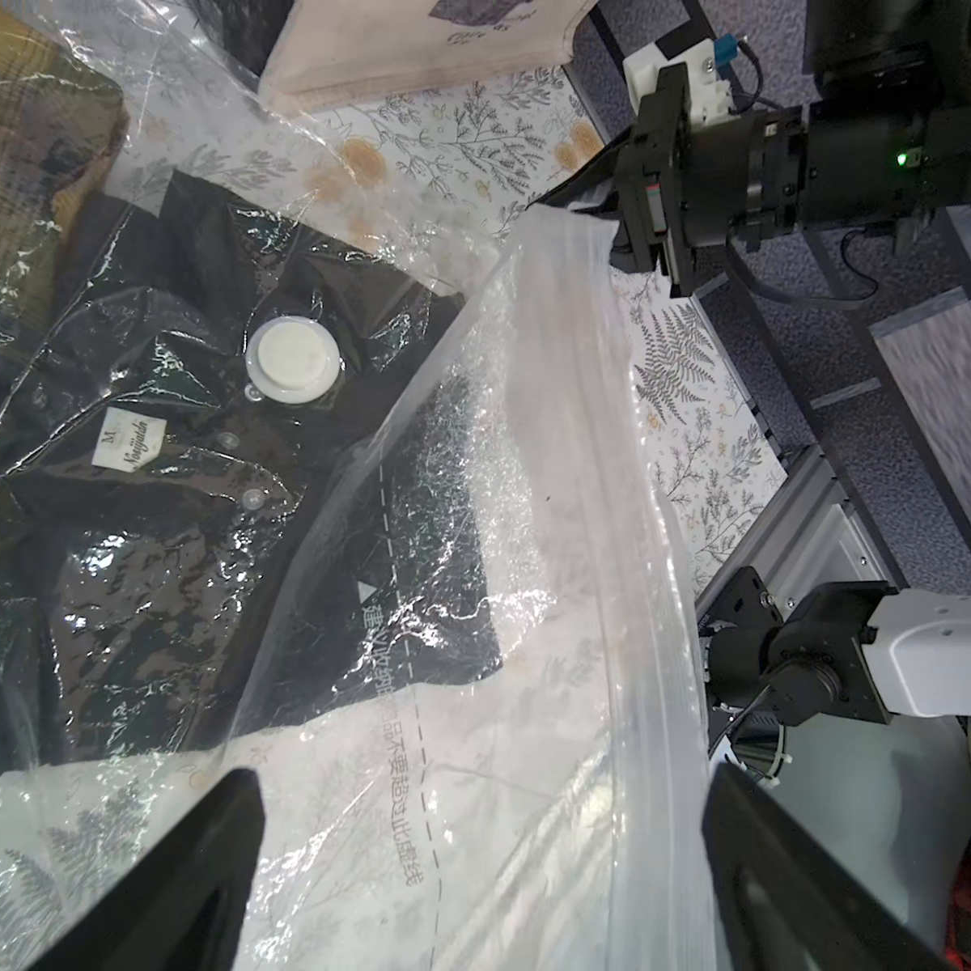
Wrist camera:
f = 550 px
What's the minimum gripper opening that fits around the round white valve cap at pixel (291, 352) in m? Digits only. 0.056
